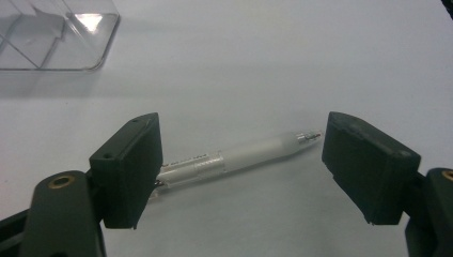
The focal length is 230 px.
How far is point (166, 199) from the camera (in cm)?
11.8
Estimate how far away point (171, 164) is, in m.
0.120
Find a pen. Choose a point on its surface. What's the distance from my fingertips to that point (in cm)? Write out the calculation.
Where the fingertips would meet: at (244, 142), depth ~ 11.2 cm
Pen: at (208, 165), depth ~ 11.9 cm
Ahead = object depth - fingertip depth = 11.9 - 11.2 = 0.7 cm
Right of the fingertips ~ -1.8 cm
Down from the fingertips ~ 1.2 cm
Total distance = sqrt(ahead**2 + right**2 + down**2) = sqrt(0.7**2 + (-1.8)**2 + 1.2**2) = 2.3 cm
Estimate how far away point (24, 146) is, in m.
0.136
